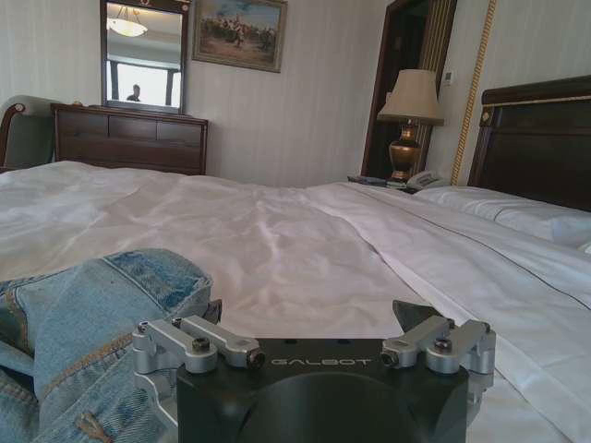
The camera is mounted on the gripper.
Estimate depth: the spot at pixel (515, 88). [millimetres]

1698 millimetres

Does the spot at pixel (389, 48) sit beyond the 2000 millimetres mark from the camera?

Yes

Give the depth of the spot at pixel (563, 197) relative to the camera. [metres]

1.452 metres

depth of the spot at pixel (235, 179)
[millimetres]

3478 millimetres

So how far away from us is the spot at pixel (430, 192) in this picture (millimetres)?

1694 millimetres

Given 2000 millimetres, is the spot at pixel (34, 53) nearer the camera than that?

No

